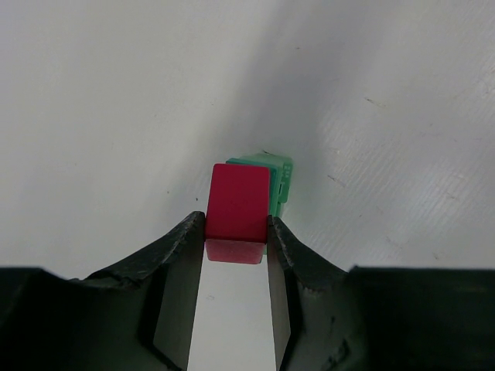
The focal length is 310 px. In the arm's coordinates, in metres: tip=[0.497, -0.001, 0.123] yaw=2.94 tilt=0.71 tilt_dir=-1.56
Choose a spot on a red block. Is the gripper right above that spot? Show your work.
Red block: pixel (240, 189)
Going straight down, the gripper lands at: (235, 222)
Offset right in the image ~ 0.001 m
Offset up in the image ~ 0.015 m
Image right, in the arm's axes = (cos(yaw), sin(yaw)) = (cos(2.94), sin(2.94)) = (-0.980, 0.200)
Image up, in the arm's axes = (-sin(yaw), cos(yaw)) = (-0.200, -0.980)
Move = offset right * image right + offset up * image up = 0.001 * (-0.980, 0.200) + 0.015 * (-0.200, -0.980) = (-0.004, -0.014) m
Goal = tip + move = (0.497, -0.001) + (-0.004, -0.014) = (0.493, -0.015) m
Length of the move = sqrt((-0.004)**2 + (-0.014)**2) = 0.015 m
Lined up (within 0.02 m)? 0.015 < 0.02, so yes
